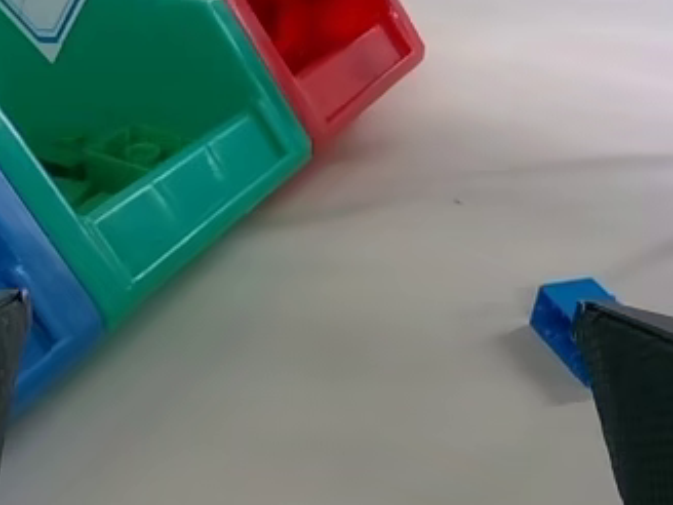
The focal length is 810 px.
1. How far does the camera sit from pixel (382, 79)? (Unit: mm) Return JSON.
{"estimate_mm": 347}
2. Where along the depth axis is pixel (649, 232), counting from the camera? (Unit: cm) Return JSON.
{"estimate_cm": 32.2}
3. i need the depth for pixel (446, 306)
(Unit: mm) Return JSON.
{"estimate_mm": 274}
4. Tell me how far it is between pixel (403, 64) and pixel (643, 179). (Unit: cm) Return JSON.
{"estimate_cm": 11.3}
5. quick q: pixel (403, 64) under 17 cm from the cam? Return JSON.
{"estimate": false}
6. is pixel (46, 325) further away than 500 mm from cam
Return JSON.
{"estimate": false}
